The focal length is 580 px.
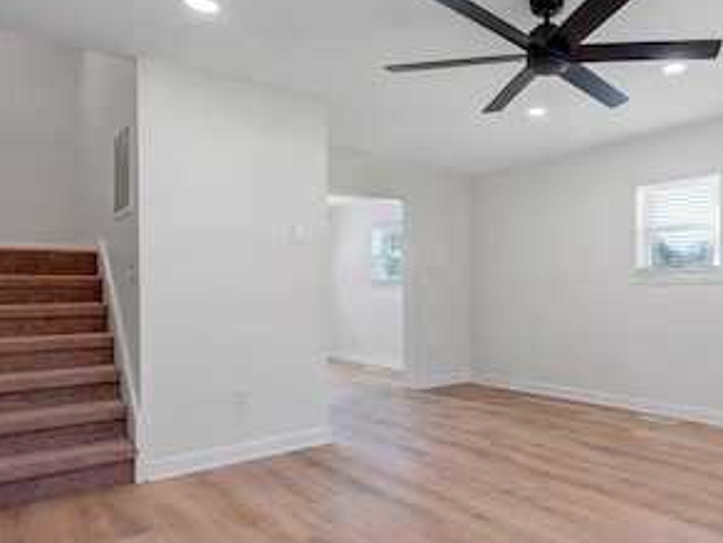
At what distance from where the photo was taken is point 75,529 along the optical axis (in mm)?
3051

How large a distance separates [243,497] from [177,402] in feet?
2.77

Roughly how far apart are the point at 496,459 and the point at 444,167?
3610 millimetres

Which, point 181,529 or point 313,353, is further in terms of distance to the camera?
point 313,353

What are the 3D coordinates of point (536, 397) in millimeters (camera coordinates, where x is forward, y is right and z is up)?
(5537, 1799, -1287)

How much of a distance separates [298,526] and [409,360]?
145 inches

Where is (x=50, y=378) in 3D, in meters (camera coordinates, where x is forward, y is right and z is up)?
(3.99, -1.72, -0.65)

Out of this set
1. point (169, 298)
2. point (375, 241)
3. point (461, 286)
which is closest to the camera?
point (169, 298)

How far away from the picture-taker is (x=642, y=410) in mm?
4589

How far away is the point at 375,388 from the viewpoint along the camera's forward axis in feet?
21.2

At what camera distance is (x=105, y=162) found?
5205 mm

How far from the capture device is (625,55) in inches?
88.1

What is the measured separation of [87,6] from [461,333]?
183 inches

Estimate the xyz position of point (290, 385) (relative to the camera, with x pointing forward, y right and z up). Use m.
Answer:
(4.22, -0.41, -0.80)

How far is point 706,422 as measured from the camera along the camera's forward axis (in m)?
4.03

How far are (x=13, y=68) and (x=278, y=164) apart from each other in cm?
367

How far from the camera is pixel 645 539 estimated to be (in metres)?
2.24

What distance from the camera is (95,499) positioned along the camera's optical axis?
347 cm

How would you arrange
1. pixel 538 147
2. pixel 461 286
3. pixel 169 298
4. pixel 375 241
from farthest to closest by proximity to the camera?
pixel 375 241
pixel 461 286
pixel 538 147
pixel 169 298

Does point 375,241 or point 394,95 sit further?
point 375,241

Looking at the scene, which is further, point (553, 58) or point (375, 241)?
point (375, 241)

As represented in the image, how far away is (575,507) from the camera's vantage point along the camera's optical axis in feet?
8.78

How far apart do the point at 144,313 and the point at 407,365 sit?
321 centimetres
